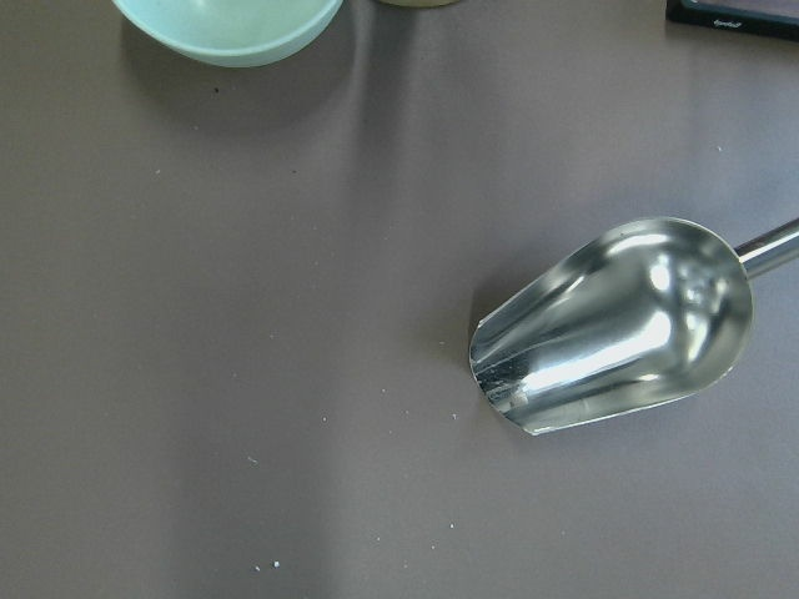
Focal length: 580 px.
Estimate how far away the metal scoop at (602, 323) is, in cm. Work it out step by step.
Physical span ≈ 15.1 cm
Opposite edges: (469, 357), (750, 287)
Span in the image = √((750 − 469)² + (357 − 287)²) = 290 px
Distance = focal length × physical span / span in the image = 580 × 15.1 / 290 = 30.2 cm
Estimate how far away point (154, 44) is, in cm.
33.6
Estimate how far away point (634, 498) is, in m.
0.336
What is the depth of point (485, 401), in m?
0.335
